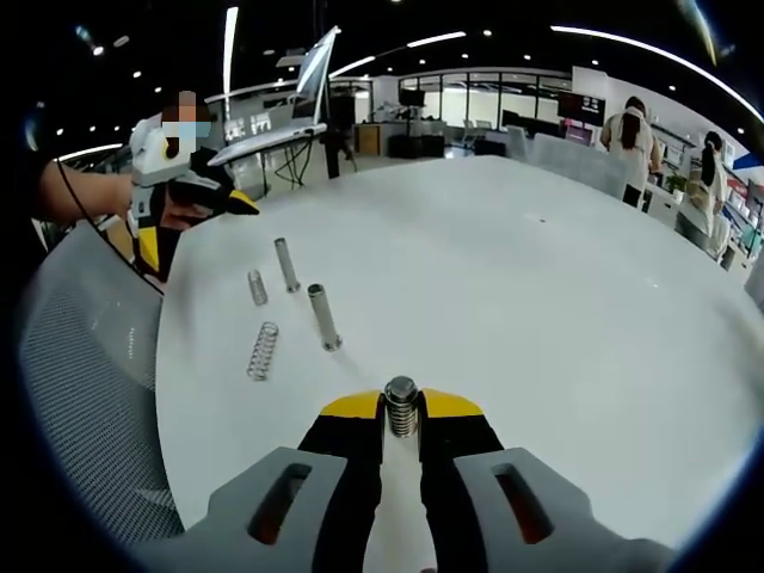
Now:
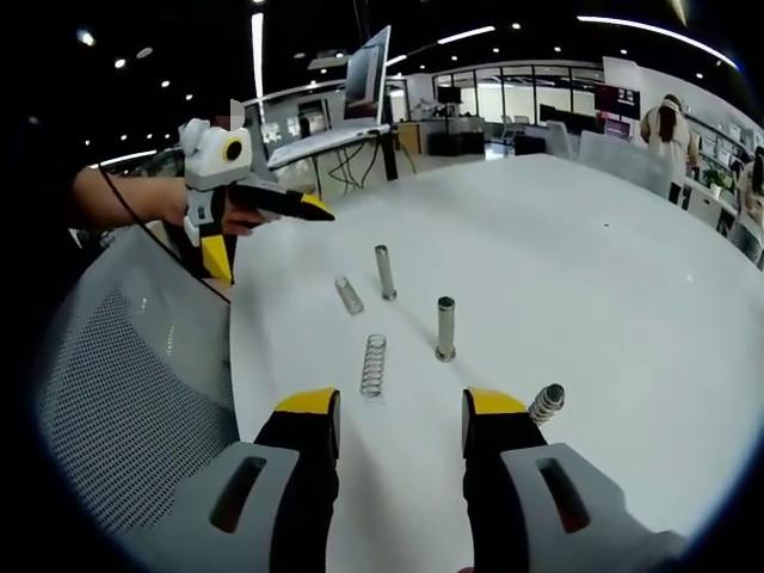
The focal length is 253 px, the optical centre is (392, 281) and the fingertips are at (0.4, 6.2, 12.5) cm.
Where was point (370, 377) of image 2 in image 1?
[258, 362]
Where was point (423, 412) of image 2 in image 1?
[301, 397]
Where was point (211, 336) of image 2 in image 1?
[144, 325]
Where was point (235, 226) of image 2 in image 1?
[176, 220]
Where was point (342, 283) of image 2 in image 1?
[253, 276]
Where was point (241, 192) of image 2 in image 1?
[179, 189]
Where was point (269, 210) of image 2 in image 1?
[203, 205]
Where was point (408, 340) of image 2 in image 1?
[301, 330]
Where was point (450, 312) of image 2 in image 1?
[320, 298]
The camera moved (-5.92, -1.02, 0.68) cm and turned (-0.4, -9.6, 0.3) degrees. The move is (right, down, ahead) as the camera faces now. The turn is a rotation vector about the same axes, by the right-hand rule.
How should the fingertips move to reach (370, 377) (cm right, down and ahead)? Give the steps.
Match in image 1: (258, 362)
Lens distortion: too large to triangulate
Depth ≈ 19.1 cm
Right of the camera ≈ -1.8 cm
Down from the camera ≈ 7.7 cm
Offset = (right, down, depth) − fingertips = (-1.8, 7.7, 19.1) − (0.4, 6.2, 12.5) = (-2.2, 1.5, 6.6) cm
Between the fingers? no
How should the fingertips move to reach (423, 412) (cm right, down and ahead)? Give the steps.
Match in image 1: (301, 397)
Lens distortion: too large to triangulate
Depth ≈ 16.2 cm
Right of the camera ≈ 2.2 cm
Down from the camera ≈ 9.3 cm
Offset = (right, down, depth) − fingertips = (2.2, 9.3, 16.2) − (0.4, 6.2, 12.5) = (1.8, 3.1, 3.7) cm
Between the fingers? no
